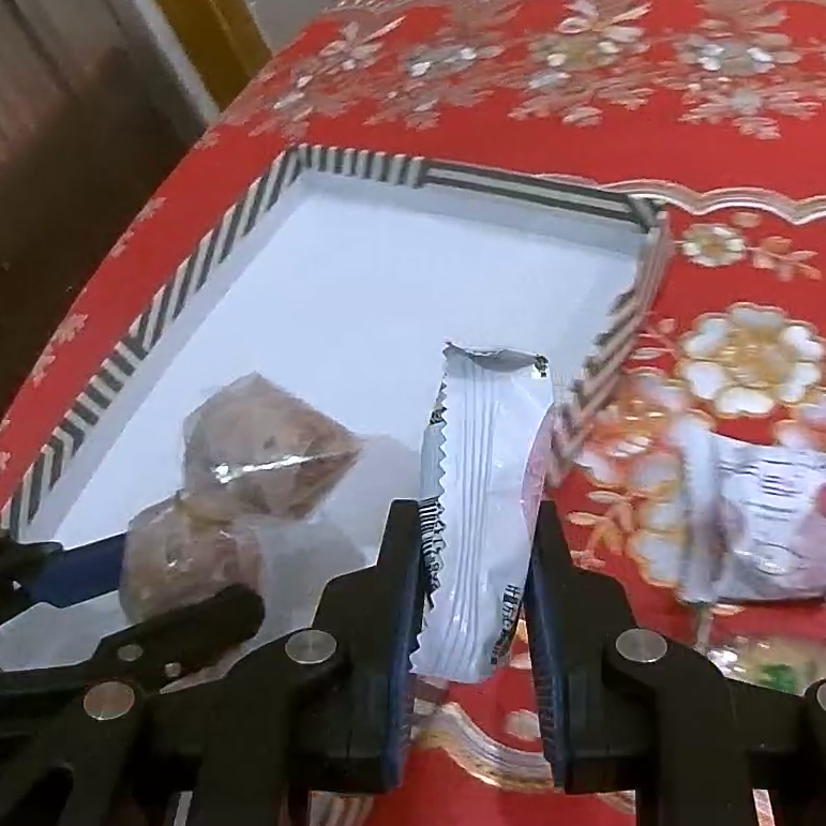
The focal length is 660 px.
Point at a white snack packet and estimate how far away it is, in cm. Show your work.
Location: (485, 441)
Edges: (457, 680), (498, 351)
Apparent size = √((498 − 457)² + (680 − 351)²) = 332 px
True size ≈ 5.4 cm
Depth = focal length × true size / apparent size = 660 × 5.4 / 332 = 10.7 cm
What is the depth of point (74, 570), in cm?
18.5
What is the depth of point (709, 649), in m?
0.20
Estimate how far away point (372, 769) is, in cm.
6.4
